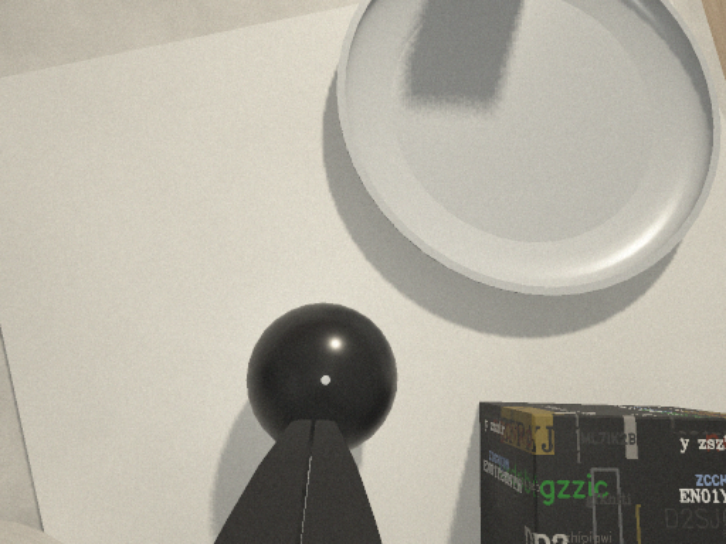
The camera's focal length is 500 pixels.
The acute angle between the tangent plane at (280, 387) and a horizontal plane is 34 degrees.
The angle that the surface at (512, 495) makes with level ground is 90 degrees.
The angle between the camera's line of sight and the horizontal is 78 degrees.
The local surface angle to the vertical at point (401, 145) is 86 degrees.
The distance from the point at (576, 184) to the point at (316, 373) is 0.16 m.
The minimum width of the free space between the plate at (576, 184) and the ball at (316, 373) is 0.04 m.
